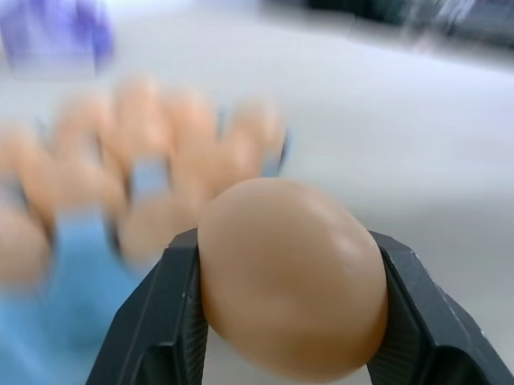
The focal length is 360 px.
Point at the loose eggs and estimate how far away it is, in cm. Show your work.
Location: (291, 279)
Endpoints: (202, 286), (384, 274)
Size in the image = sqrt((384 - 202)^2 + (286 - 274)^2) = 182 px
True size: about 3.8 cm
Distance = focal length * true size / size in the image = 360 * 3.8 / 182 = 7.5 cm
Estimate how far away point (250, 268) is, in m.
0.072
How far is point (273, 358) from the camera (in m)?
0.069
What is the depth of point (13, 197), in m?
0.155
